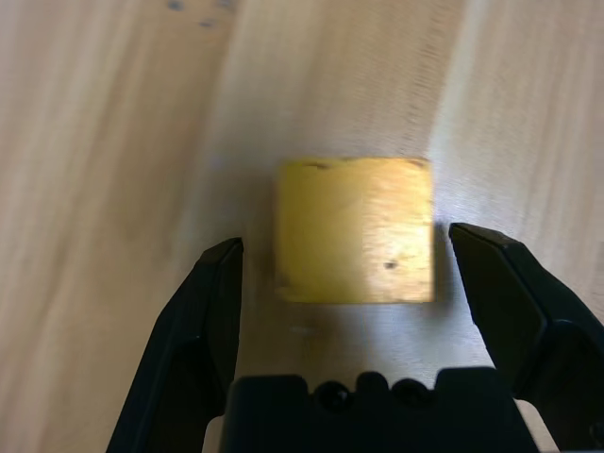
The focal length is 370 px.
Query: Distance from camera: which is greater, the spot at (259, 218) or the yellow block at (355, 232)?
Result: The spot at (259, 218).
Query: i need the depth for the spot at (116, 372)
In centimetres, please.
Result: Approx. 13 centimetres.
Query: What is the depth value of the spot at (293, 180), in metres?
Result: Approx. 0.10 metres.
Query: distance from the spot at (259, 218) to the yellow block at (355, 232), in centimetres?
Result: Approx. 5 centimetres.
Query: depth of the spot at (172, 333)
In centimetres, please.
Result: Approx. 8 centimetres.
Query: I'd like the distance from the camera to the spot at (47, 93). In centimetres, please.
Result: Approx. 14 centimetres.
